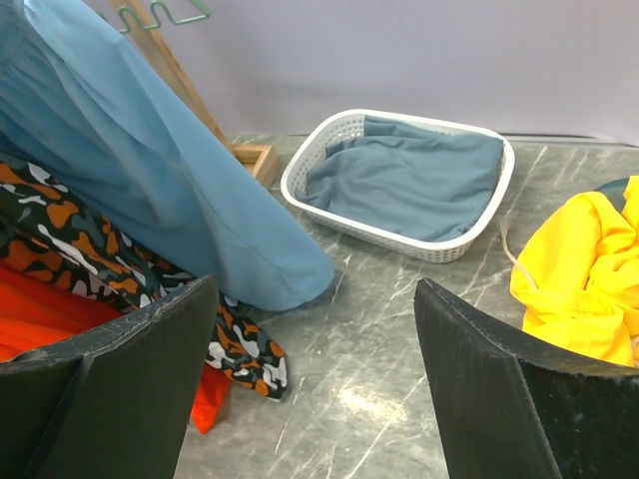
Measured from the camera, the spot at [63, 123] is 15.4 in away.
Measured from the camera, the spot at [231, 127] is 38.0 in away.
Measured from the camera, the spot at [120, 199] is 17.7 in away.
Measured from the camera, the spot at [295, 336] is 24.0 in away.
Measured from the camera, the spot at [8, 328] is 13.3 in away.
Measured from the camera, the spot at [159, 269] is 19.1 in away.
